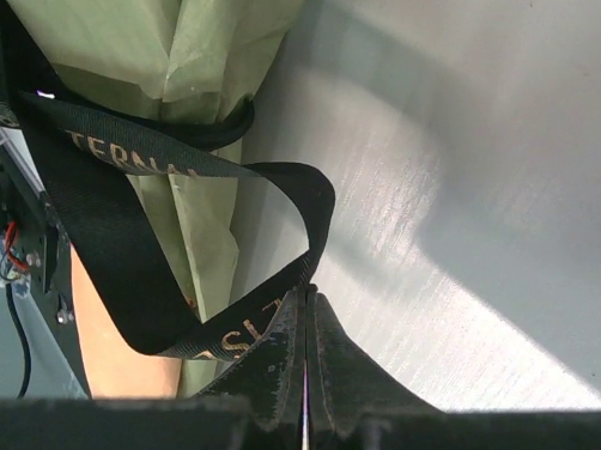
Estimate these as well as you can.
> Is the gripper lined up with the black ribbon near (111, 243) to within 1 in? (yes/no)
No
